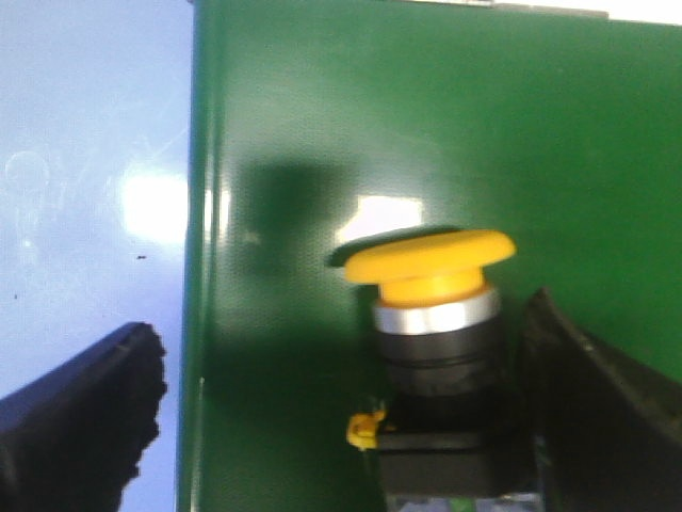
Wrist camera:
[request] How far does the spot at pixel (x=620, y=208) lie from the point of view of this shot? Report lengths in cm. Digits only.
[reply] 14.5
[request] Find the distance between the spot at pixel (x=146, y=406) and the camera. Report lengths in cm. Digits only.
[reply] 10.7
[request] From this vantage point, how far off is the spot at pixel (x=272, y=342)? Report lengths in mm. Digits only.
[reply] 140
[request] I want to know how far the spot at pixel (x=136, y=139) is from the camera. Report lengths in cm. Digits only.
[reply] 19.8
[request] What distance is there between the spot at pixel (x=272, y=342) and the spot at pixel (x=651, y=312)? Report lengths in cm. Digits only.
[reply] 10.6
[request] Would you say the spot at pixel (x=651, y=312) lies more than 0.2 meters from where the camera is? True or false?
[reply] False
